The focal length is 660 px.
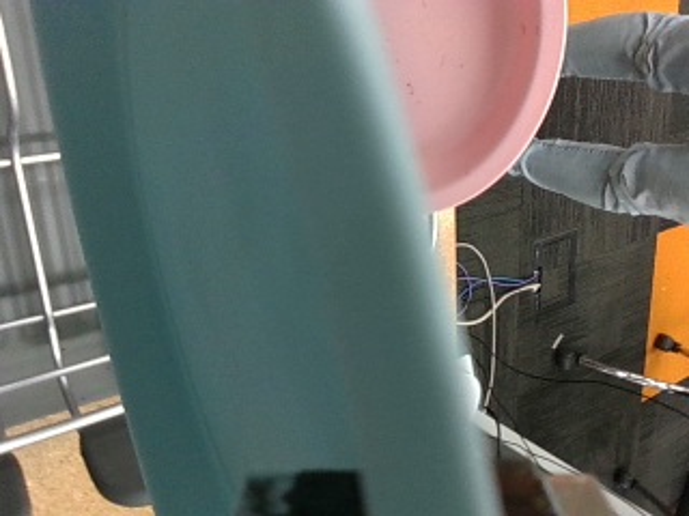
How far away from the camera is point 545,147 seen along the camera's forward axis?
1.37 m

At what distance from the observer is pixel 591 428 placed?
2181 mm

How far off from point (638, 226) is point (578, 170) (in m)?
0.92

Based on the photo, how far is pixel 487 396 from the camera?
1.84 m

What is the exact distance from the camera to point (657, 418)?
243.1 cm

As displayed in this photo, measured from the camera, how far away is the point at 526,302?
1.83 m

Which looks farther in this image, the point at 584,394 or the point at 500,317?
the point at 584,394

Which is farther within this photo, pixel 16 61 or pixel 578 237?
pixel 578 237

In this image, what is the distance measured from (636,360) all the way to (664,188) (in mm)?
1317

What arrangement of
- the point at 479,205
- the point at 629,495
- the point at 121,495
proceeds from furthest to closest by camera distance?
the point at 629,495 > the point at 479,205 > the point at 121,495

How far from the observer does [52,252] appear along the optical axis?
12.61 inches

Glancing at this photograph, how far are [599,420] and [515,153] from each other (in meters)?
2.15

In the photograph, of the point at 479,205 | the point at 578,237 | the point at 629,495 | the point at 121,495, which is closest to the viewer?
the point at 121,495

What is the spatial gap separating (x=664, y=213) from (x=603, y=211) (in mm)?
838

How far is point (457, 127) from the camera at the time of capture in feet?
0.96

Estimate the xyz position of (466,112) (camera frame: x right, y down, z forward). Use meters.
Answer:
(0.048, -0.063, 0.287)

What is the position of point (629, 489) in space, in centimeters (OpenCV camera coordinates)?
(97.5, 82.8, 236.1)

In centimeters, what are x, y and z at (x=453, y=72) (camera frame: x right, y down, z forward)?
(4.2, -8.0, 28.6)

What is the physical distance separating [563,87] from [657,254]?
769 millimetres

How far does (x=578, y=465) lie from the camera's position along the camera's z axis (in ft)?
7.20

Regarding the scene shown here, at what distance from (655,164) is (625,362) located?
1269 millimetres

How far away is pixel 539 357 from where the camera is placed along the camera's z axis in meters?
1.93

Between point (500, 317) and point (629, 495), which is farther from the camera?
point (629, 495)
